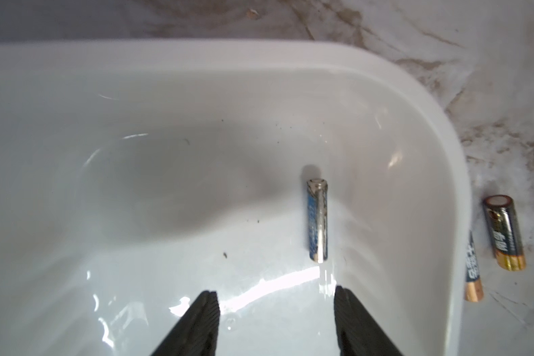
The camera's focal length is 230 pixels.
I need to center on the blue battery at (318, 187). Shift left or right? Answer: right
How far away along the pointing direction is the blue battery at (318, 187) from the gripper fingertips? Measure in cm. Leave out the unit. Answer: 4.5
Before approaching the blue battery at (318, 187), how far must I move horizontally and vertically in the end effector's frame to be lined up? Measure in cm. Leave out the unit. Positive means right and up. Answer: 2.2, 2.5
